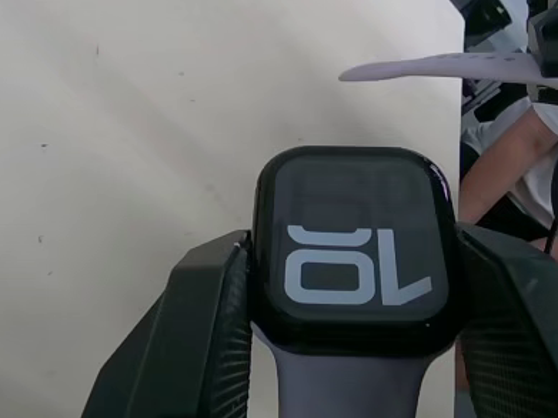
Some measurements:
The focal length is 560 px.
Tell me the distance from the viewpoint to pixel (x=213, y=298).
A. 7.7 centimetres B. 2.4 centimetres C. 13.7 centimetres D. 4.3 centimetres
A
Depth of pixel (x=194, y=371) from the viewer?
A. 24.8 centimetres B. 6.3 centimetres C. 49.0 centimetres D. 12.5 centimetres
B
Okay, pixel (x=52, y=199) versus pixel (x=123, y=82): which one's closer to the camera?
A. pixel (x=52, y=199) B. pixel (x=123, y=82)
A
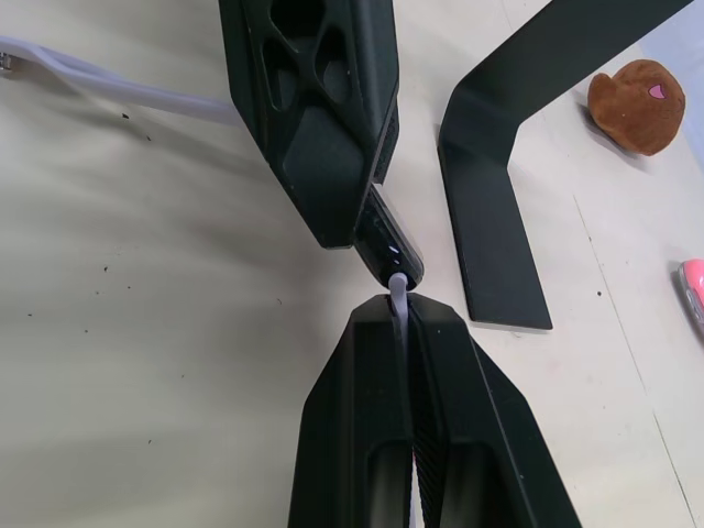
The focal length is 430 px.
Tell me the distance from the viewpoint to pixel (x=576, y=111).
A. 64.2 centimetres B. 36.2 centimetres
B
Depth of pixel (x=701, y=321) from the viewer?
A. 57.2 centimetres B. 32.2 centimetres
B
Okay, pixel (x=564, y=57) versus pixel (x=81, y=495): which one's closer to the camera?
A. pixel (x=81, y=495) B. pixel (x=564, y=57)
A
